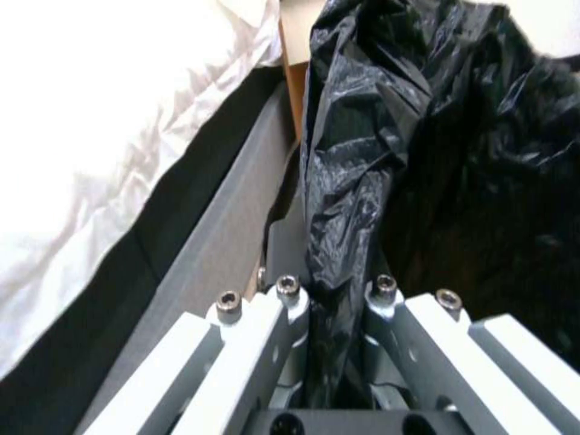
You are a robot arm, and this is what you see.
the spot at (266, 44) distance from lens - 79 cm
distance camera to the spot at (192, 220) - 59 cm
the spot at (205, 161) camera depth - 64 cm
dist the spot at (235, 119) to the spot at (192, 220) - 29 cm
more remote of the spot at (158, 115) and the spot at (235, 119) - The spot at (235, 119)
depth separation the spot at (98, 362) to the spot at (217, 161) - 32 cm
